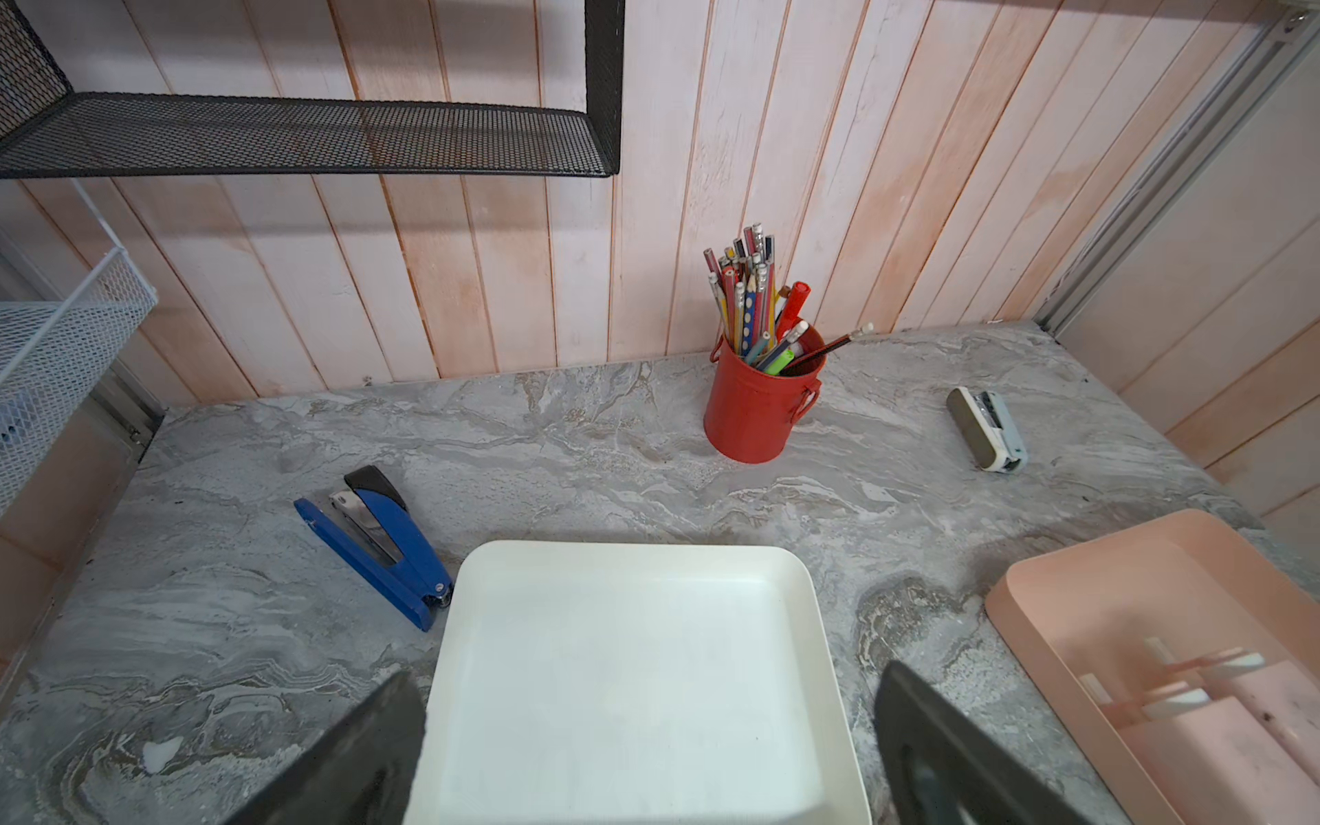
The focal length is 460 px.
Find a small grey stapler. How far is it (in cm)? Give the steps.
Location: (978, 410)
Edges: (968, 389), (1010, 471)
Size in the image = sqrt((1010 - 968)^2 + (471 - 389)^2) = 92 px
True size: about 9.4 cm
Depth = focal length * true size / size in the image = 460 * 9.4 / 92 = 47.0 cm
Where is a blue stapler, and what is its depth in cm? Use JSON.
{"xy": [396, 562], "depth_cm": 35.4}
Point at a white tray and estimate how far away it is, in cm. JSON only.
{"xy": [634, 689], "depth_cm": 33.0}
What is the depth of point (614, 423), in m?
0.489
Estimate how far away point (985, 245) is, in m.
0.597
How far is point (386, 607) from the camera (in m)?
0.354
